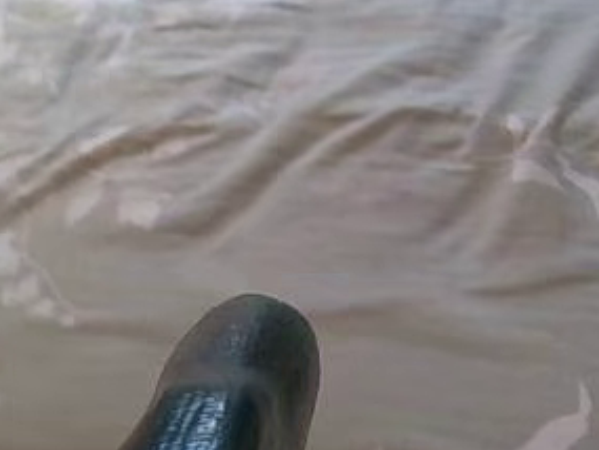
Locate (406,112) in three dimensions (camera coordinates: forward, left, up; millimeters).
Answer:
(553, -70, 72)

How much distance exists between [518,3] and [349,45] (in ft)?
0.402

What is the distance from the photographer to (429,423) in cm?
41.3

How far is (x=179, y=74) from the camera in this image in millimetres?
633

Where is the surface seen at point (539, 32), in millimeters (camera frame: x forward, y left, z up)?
(575, -163, 131)

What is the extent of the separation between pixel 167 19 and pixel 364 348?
343 millimetres

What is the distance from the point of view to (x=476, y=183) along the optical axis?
0.503m

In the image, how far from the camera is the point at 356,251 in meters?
0.493

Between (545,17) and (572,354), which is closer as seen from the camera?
(572,354)

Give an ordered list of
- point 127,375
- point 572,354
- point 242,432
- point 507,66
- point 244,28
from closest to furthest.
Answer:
point 242,432 → point 572,354 → point 127,375 → point 507,66 → point 244,28

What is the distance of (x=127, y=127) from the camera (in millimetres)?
609

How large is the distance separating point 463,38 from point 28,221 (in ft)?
1.022

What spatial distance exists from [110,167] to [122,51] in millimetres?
119

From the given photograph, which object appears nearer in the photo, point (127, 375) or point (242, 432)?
point (242, 432)

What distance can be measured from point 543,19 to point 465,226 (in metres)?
0.187

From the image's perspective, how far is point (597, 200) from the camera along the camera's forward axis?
0.473m

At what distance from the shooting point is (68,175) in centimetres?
59.2

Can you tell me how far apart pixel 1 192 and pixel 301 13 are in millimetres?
245

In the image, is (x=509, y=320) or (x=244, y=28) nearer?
(x=509, y=320)

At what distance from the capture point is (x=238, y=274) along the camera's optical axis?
19.82 inches

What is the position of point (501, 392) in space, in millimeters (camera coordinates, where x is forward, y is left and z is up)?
(413, -101, -84)

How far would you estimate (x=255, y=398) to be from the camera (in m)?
0.075

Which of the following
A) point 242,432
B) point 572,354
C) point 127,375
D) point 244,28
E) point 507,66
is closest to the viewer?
point 242,432
